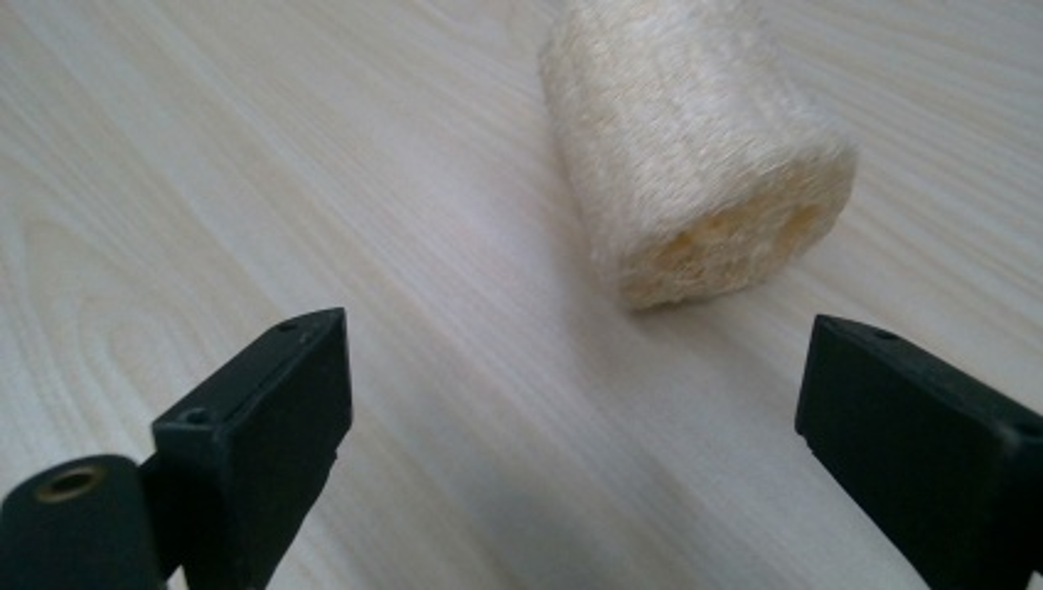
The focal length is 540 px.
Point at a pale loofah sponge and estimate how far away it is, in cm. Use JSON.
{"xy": [712, 158], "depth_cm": 10.6}
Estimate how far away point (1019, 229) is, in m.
0.171
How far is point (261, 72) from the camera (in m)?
0.198
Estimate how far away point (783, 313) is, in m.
0.154
